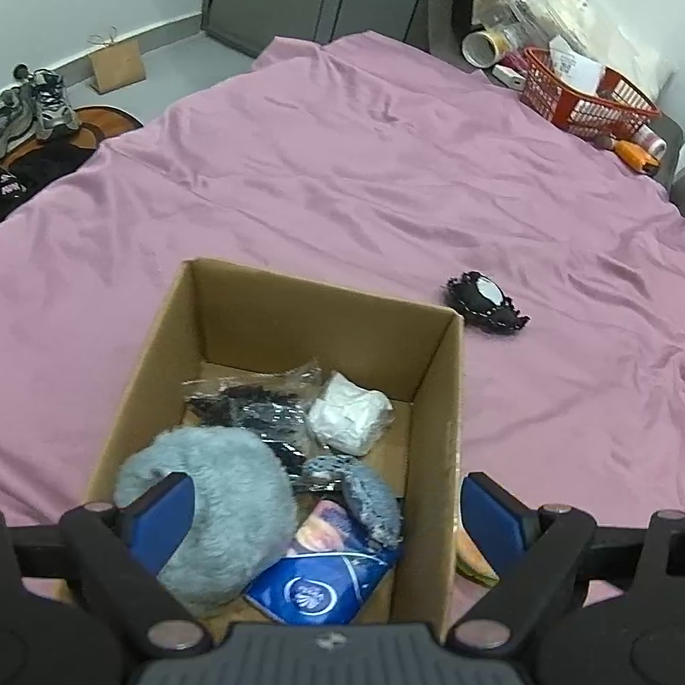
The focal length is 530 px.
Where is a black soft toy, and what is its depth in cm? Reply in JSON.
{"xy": [473, 294], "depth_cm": 39.0}
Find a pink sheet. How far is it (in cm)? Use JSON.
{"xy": [356, 161], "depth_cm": 47.1}
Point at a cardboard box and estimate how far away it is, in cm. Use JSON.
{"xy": [223, 320], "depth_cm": 31.1}
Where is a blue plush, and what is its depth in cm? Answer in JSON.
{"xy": [242, 530], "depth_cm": 21.0}
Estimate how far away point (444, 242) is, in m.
0.436
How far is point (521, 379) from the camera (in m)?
0.371
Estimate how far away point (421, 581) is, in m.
0.220
